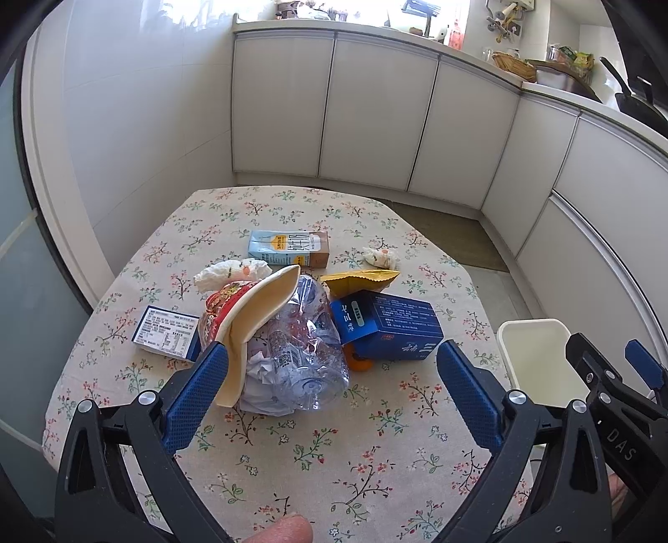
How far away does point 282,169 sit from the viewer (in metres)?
1.060

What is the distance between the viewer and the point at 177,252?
380 mm

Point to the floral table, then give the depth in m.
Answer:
[375, 451], 0.210 m

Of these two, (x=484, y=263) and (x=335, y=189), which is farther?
(x=335, y=189)

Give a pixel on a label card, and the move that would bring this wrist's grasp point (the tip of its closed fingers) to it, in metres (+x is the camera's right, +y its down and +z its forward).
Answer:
(167, 332), offset (-0.197, 0.035, 0.123)

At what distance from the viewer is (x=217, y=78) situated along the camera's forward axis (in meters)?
0.671

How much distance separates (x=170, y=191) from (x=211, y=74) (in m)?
0.449

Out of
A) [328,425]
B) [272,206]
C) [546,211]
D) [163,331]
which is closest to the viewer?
[328,425]

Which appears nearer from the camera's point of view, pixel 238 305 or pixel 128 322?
pixel 238 305

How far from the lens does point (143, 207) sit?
1.708 ft

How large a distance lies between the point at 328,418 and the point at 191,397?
0.198 metres

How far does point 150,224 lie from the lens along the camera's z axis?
56.4 centimetres

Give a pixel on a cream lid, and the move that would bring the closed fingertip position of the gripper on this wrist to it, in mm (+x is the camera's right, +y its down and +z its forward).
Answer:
(250, 317), offset (-68, 2, 73)

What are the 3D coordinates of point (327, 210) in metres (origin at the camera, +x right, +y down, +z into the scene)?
(-0.013, -0.125, 0.506)

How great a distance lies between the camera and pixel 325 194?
21.77 inches

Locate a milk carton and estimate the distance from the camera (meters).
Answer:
[288,248], 0.372 meters

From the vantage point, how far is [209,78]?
0.622 metres

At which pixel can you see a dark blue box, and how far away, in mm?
(388, 326), 246 mm

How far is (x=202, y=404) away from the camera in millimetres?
79

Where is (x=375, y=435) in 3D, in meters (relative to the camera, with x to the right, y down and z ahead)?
(0.043, 0.165, 0.224)

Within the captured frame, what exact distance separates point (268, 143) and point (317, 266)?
2.729ft

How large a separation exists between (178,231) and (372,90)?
84.6 cm

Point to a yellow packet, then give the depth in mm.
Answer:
(361, 280), 243 mm
